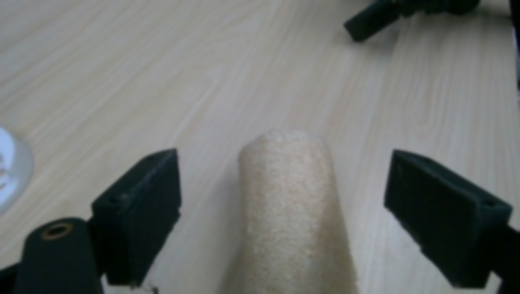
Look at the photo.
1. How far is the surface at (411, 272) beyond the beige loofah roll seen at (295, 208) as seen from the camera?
3.4 cm
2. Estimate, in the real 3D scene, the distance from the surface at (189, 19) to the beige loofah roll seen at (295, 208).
21.9 cm
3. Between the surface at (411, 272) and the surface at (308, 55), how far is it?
17.8 cm
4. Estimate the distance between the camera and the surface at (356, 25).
22.7 cm
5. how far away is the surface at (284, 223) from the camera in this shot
10.8 cm
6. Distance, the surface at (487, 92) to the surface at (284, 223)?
22.3 cm
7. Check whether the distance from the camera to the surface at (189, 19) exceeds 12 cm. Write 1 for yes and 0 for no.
1
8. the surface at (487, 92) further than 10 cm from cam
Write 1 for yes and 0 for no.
1
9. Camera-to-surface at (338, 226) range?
11.5 cm
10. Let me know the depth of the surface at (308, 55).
23.3 cm
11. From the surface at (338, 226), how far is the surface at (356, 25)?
18.5 cm
